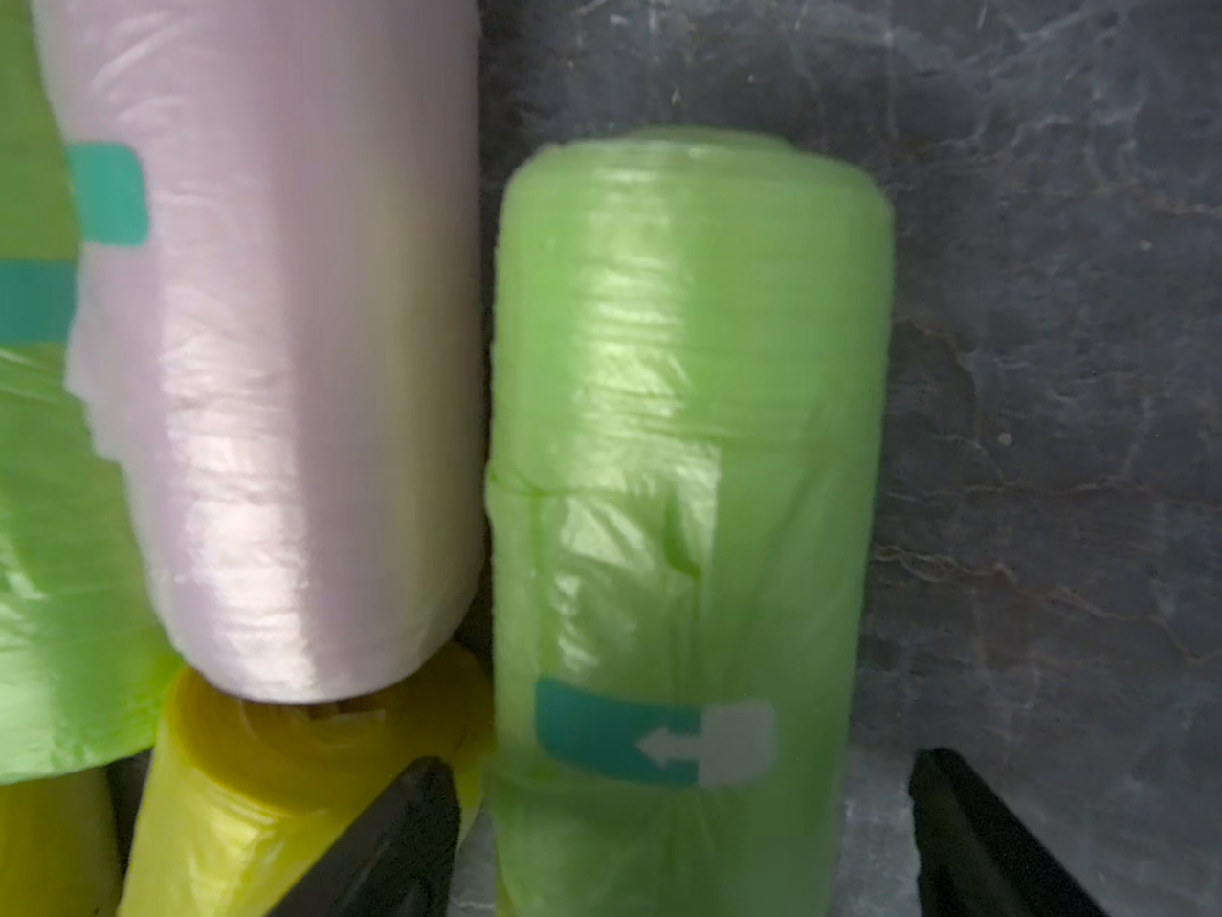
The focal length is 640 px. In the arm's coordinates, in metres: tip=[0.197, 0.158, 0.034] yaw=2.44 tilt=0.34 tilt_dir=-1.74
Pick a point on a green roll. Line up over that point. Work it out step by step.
Green roll: pixel (689, 443)
Going straight down, the gripper lands at: (681, 809)
Offset right in the picture: about 0.004 m
Offset up in the picture: about 0.054 m
Picture right, in the arm's axes = (cos(yaw), sin(yaw)) = (cos(2.44), sin(2.44)) = (-0.764, 0.645)
Picture up, in the arm's axes = (-sin(yaw), cos(yaw)) = (-0.645, -0.764)
Move = offset right * picture right + offset up * picture up = 0.004 * (-0.764, 0.645) + 0.054 * (-0.645, -0.764) = (-0.038, -0.039) m
New position = tip + move = (0.197, 0.158) + (-0.038, -0.039) = (0.159, 0.119) m
Length of the move = sqrt((-0.038)^2 + (-0.039)^2) = 0.054 m
Lined up already (within 0.02 m)? 0.054 >= 0.02, so no
